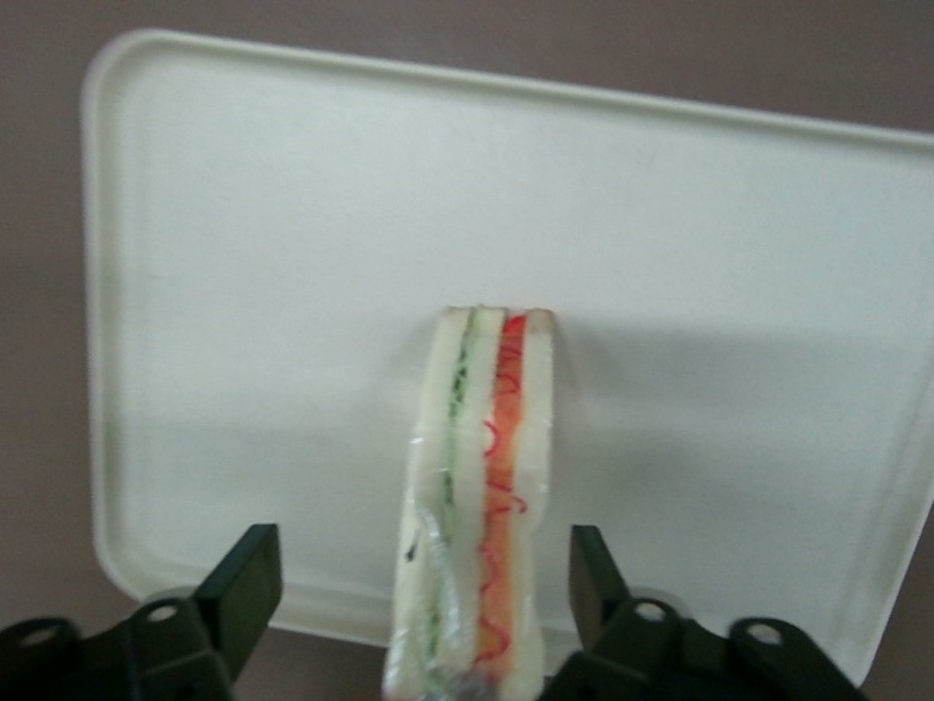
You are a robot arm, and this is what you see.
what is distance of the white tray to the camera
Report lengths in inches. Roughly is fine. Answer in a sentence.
Looking through the camera, the white tray is about 10 in away.
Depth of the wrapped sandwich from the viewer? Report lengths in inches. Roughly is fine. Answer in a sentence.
The wrapped sandwich is at a depth of 7 in.
